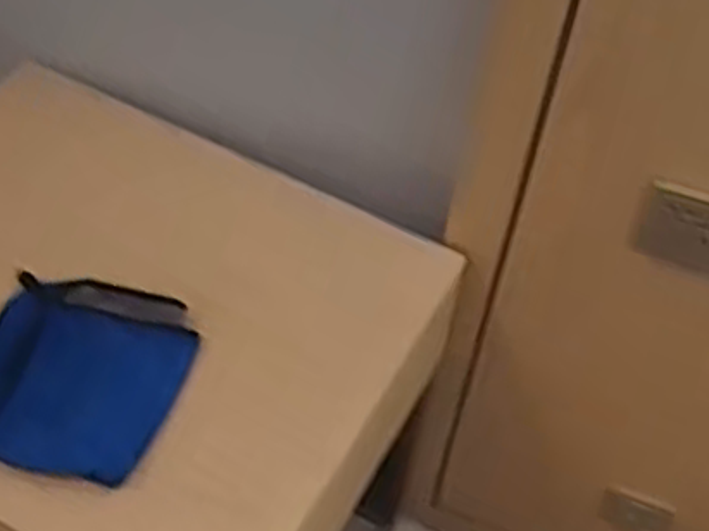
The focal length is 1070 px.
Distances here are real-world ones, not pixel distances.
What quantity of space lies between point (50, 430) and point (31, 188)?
0.876 ft

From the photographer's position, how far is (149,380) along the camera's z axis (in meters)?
0.944

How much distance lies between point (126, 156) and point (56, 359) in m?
0.241

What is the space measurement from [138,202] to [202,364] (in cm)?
19.2

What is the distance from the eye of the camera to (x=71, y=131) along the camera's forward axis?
1.079 meters

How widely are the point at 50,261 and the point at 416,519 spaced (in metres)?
0.702

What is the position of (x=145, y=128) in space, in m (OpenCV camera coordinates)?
(-0.213, -0.140, 1.102)

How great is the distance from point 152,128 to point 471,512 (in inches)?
25.98

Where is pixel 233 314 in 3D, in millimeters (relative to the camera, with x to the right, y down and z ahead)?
(-112, 46, 1003)

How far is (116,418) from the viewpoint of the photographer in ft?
3.014

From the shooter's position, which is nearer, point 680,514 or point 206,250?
point 206,250

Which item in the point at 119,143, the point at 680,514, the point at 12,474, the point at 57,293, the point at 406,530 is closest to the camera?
the point at 12,474

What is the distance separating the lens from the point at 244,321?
100.4 centimetres

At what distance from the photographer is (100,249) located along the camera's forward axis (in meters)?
1.040

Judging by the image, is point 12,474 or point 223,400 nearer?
point 12,474

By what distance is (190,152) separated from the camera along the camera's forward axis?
1.087 metres

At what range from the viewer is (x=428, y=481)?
142.0cm

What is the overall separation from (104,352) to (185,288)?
12.5 cm

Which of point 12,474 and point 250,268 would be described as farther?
point 250,268

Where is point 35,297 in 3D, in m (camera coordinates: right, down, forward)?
(-0.288, 0.029, 0.976)

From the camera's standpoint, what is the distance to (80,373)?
931mm

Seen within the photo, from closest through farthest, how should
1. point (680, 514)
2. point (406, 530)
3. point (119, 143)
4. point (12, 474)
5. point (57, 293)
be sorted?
point (12, 474) → point (57, 293) → point (119, 143) → point (680, 514) → point (406, 530)

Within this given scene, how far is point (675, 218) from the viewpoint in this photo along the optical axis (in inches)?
36.98
